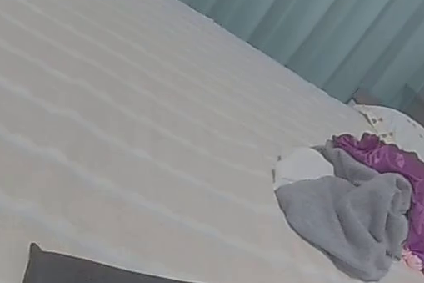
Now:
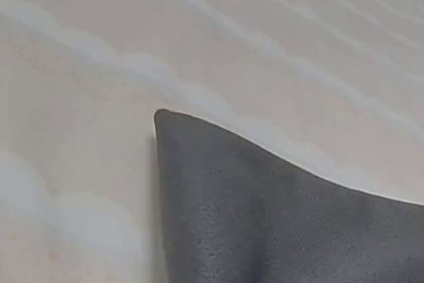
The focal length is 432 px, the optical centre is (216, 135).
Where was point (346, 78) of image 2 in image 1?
[162, 202]
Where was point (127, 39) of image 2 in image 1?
[16, 189]
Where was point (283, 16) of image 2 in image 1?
[123, 160]
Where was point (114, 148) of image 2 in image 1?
[7, 253]
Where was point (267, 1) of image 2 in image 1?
[113, 150]
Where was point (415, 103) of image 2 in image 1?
[219, 214]
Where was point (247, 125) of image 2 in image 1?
[84, 239]
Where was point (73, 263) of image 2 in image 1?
out of view
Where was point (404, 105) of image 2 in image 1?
[208, 217]
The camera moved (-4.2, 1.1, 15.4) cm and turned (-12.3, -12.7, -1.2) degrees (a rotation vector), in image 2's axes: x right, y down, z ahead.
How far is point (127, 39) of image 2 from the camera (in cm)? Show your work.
In image 1: (16, 189)
Lens distortion: too large to triangulate
Estimated depth ~ 19.0 cm
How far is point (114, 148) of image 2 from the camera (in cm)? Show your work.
In image 1: (7, 253)
Lens distortion: too large to triangulate
Estimated depth ~ 14.6 cm
